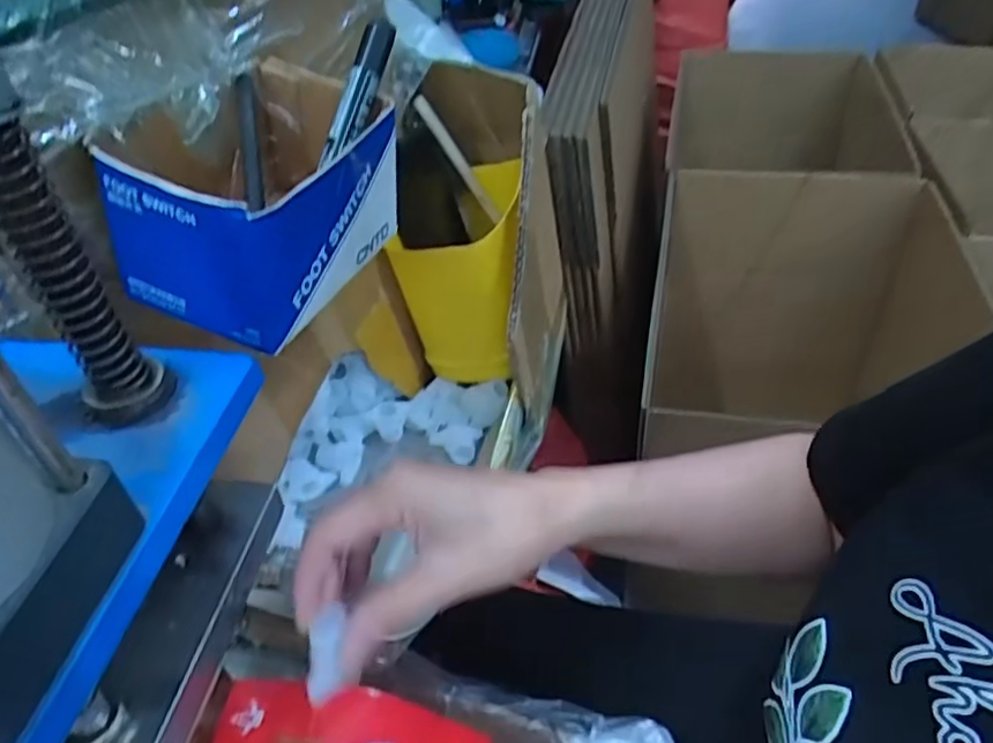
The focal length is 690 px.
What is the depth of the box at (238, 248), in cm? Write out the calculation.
Opposite edges: (106, 225), (397, 225)
Physical size ≈ 13.7 cm
Size in pixels = 397 - 106 = 291 px
Distance = focal length · physical size / size in pixels = 690 · 13.7 / 291 = 32.5 cm
